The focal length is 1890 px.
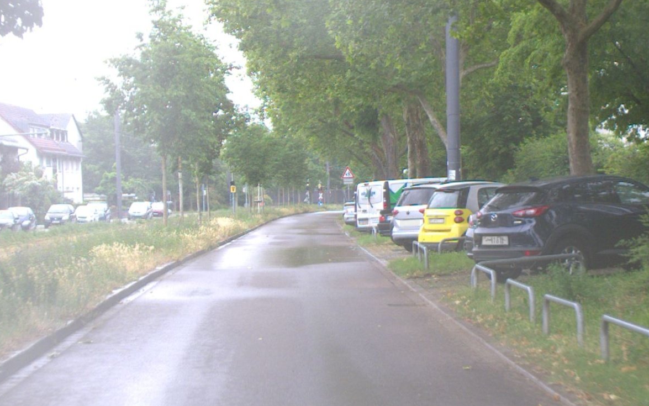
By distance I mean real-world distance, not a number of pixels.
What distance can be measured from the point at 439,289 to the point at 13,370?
12.3 meters

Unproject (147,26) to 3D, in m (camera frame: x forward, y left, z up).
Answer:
(50.67, 4.72, 4.70)

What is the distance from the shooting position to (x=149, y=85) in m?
50.5

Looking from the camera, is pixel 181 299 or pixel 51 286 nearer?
pixel 51 286

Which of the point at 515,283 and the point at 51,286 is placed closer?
the point at 51,286

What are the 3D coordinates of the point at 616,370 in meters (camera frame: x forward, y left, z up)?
(13.98, -2.15, -1.23)

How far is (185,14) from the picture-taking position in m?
50.5

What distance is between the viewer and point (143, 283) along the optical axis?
91.7 ft

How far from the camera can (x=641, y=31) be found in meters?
42.0

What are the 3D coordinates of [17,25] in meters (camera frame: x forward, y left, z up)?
(18.49, 3.00, 1.72)

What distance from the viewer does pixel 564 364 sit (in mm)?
15256

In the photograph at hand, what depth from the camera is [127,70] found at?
165ft

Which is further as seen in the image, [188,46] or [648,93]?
[188,46]

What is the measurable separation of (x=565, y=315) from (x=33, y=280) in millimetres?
6314

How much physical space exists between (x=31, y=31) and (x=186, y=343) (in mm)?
3449

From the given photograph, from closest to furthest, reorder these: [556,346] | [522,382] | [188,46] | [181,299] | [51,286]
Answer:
[522,382] → [556,346] → [51,286] → [181,299] → [188,46]

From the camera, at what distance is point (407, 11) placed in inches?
1517

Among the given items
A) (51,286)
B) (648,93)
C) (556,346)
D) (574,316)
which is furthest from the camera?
(648,93)

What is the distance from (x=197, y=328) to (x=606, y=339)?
5.53 m

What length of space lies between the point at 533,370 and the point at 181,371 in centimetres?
287

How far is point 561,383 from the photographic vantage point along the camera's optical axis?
46.4 ft

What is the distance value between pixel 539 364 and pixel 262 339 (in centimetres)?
374

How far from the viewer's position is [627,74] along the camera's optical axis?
141 feet
